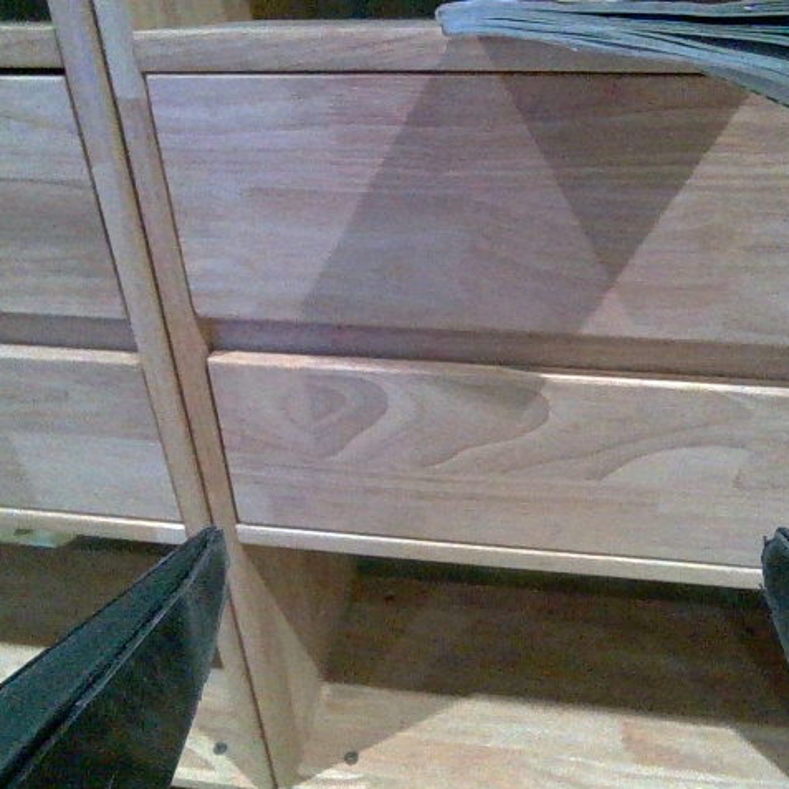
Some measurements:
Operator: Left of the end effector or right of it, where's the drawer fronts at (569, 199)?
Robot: right
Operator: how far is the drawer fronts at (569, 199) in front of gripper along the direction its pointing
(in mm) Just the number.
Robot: 253
